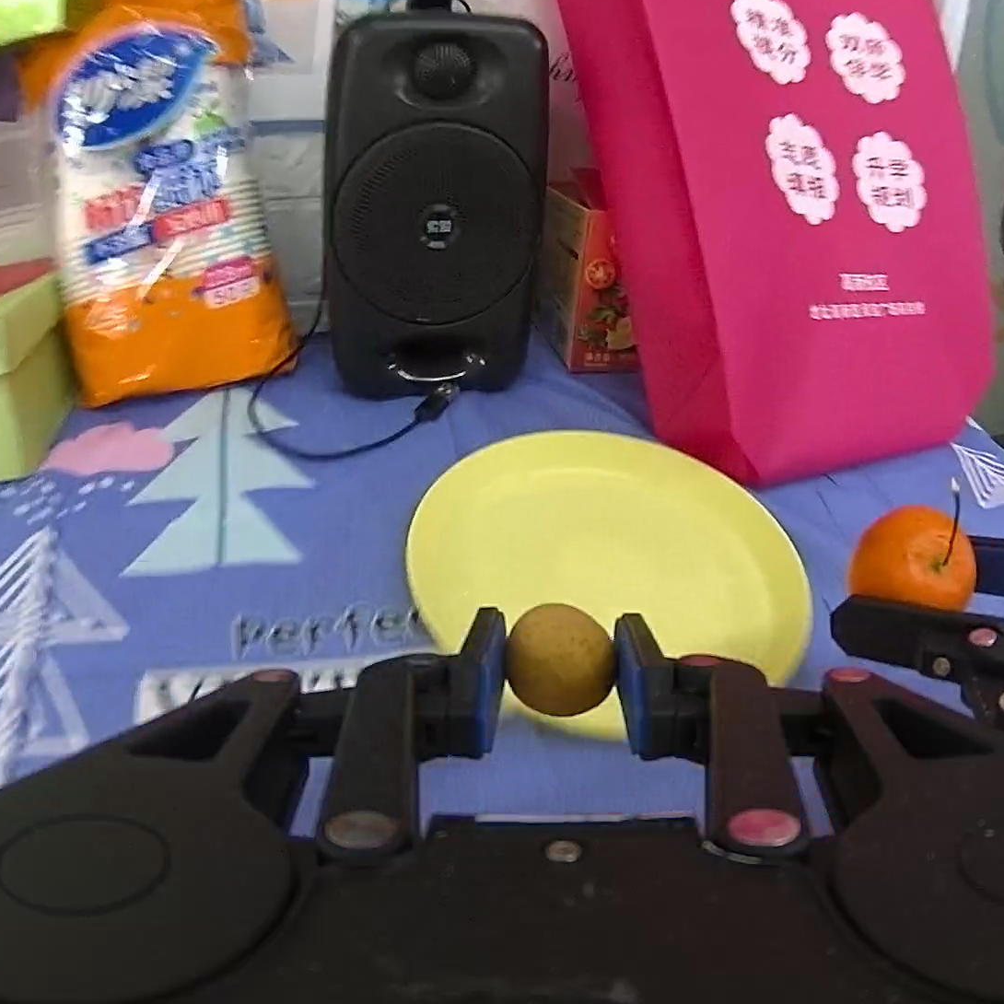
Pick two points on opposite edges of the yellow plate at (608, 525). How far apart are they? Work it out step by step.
Physical span: about 18.8 cm
Edges: (409, 530), (803, 570)
Span in pixels = sqrt((803 - 409)^2 + (570 - 530)^2) = 396 px
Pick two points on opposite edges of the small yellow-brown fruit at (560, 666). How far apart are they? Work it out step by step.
Physical span: about 2.3 cm
Edges: (560, 604), (560, 716)
Span in pixels = 716 - 604 = 112 px
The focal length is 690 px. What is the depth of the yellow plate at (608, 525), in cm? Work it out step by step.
Distance from the camera = focal length * physical span / span in pixels = 690 * 18.8 / 396 = 32.8 cm
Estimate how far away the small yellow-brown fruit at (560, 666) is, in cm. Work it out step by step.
Distance from the camera = focal length * physical span / span in pixels = 690 * 2.3 / 112 = 14.2 cm
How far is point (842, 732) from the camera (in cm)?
8.2
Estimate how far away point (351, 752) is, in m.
0.074
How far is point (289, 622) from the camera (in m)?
0.272
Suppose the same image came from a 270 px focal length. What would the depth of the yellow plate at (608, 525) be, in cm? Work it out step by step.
Distance from the camera = focal length * physical span / span in pixels = 270 * 18.8 / 396 = 12.8 cm
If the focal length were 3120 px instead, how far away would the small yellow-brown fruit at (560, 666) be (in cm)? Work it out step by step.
Distance from the camera = focal length * physical span / span in pixels = 3120 * 2.3 / 112 = 64.1 cm
